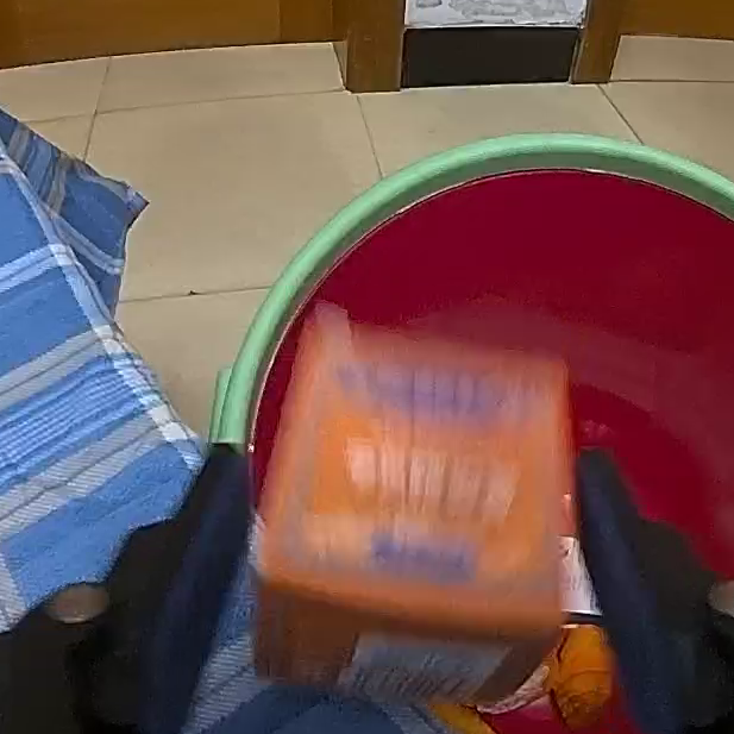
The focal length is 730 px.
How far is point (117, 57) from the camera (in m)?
1.387
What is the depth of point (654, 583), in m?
0.079
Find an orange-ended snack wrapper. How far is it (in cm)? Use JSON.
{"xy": [418, 493], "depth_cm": 8.5}
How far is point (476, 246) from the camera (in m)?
0.302
